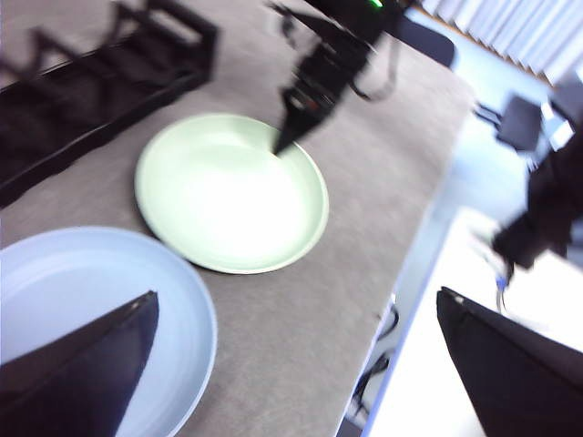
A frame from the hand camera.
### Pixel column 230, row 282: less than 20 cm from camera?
nope

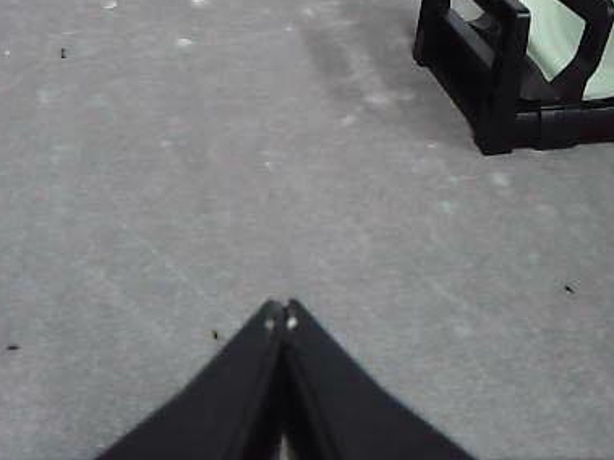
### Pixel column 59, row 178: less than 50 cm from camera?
yep

